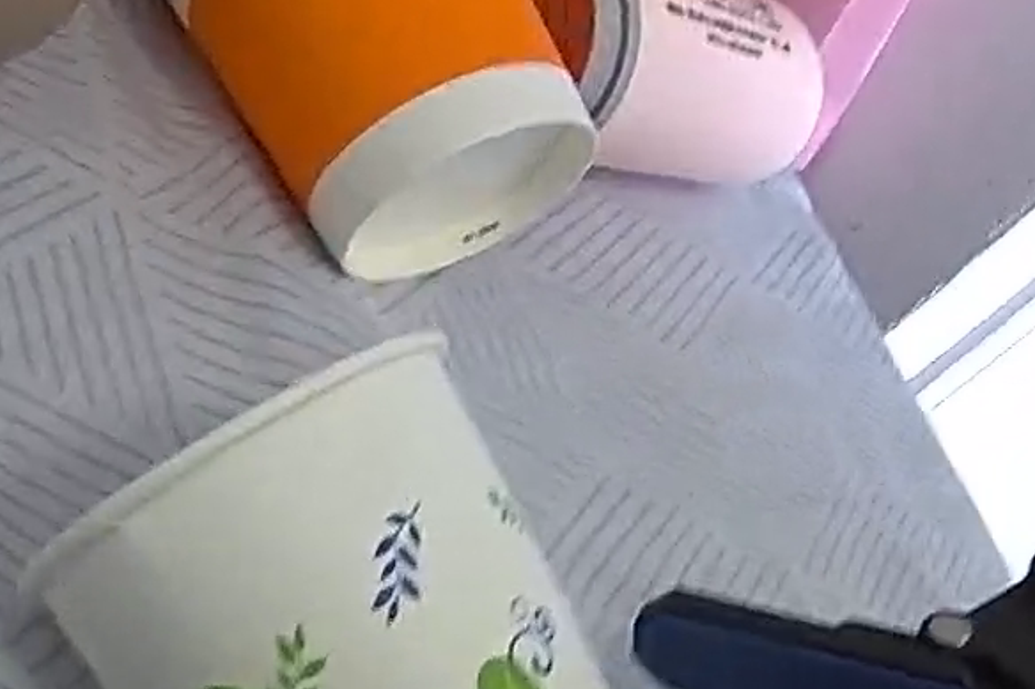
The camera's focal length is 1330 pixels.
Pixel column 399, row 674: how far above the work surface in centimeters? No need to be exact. Its height is 6 centimeters.
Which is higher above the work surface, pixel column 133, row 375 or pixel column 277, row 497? It's pixel column 277, row 497.
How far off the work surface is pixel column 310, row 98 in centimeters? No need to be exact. It's 3 centimeters up.
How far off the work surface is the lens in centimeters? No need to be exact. It's 17 centimeters up.
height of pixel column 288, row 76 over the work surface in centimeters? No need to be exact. Its height is 3 centimeters.
